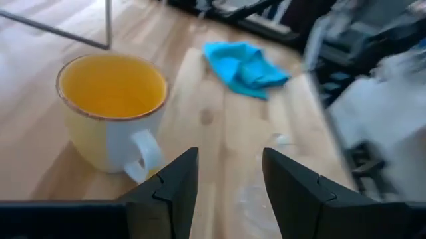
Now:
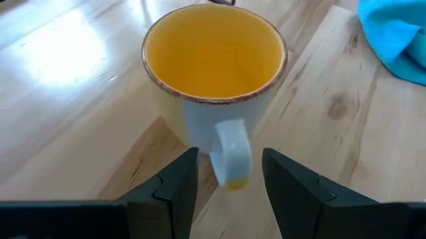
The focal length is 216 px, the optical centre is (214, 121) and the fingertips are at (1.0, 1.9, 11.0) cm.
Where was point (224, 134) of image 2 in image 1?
[140, 142]
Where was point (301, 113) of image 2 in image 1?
[184, 124]
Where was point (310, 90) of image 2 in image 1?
[186, 108]
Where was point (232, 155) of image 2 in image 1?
[150, 156]
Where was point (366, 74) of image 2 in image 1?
[219, 92]
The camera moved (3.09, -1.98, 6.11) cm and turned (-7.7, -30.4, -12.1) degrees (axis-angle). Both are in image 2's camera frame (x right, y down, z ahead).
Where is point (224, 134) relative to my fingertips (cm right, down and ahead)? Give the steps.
Same point in image 1: (140, 142)
Lens distortion: small
Without the rotation = (140, 142) rotated by (7.7, 30.4, 12.1) degrees = (258, 109)
Parallax in x = 258 - 224 = 34 px
Pixels from centre = 258 - 214 = 44 px
Depth = (focal length × move right - pixels from centre × move ahead) / parallax = (216 × 3.09 - 44 × 6.11) / 34 = (667.44 - 268.84) / 34 = 398.6 / 34 = 11.7 cm
Right of the camera = (x - centre x) × depth / focal length = (224 - 214) × 11.7 / 216 = 0.5 cm
Down from the camera = (y - centre y) × depth / focal length = (134 - 121) × 11.7 / 216 = 0.7 cm
Offset = (right, down, depth) - fingertips = (0.5, 0.7, 11.7) - (1.0, 1.9, 11.0) = (-0.5, -1.2, 0.7) cm
Between the fingers? maybe
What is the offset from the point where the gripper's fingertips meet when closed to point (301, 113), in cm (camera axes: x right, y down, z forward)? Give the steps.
Same point in image 1: (184, 124)
Lens distortion: small
Without the rotation = (184, 124) rotated by (7.7, 30.4, 12.1) degrees = (306, 100)
Parallax in y = 100 - 113 = -13 px
Pixels from centre = 100 - 121 = -21 px
Depth = (focal length × move down - pixels from centre × move ahead) / parallax = (216 × (-1.98) - (-21) × 6.11) / (-13) = (-427.68 - (-128.31)) / (-13) = -299.37 / (-13) = 23.0 cm
Right of the camera = (x - centre x) × depth / focal length = (301 - 214) × 23.0 / 216 = 9.3 cm
Down from the camera = (y - centre y) × depth / focal length = (113 - 121) × 23.0 / 216 = -0.9 cm
Offset = (right, down, depth) - fingertips = (9.3, -0.9, 23.0) - (1.0, 1.9, 11.0) = (8.3, -2.8, 12.0) cm
Between the fingers? no
